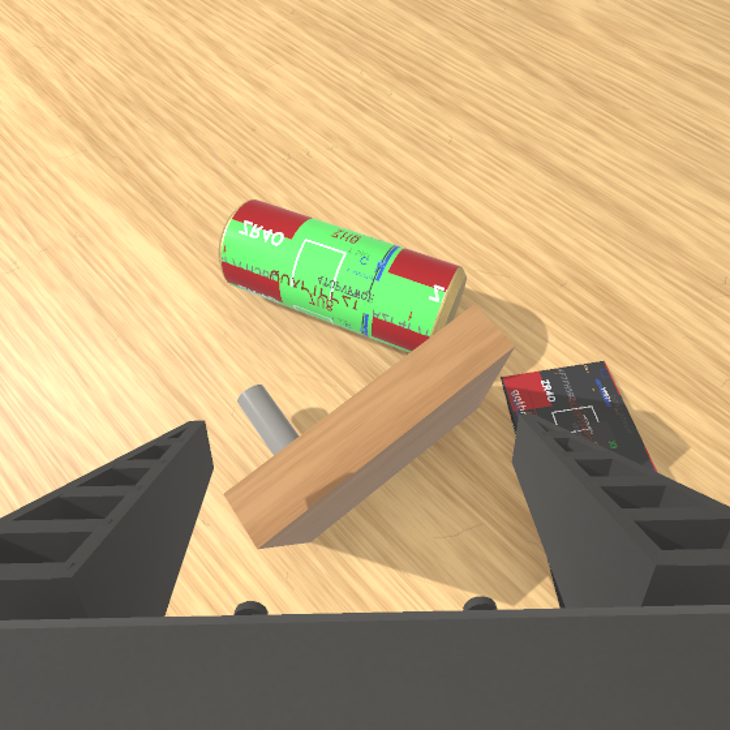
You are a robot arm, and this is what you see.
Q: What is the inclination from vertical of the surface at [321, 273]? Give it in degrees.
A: 61
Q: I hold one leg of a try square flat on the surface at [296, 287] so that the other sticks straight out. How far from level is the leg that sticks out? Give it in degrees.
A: 34
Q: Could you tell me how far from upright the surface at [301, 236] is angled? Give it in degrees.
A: 85
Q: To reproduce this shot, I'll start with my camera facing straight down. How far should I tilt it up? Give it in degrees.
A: 20
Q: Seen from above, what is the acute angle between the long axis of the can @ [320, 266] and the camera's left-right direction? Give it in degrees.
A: 24
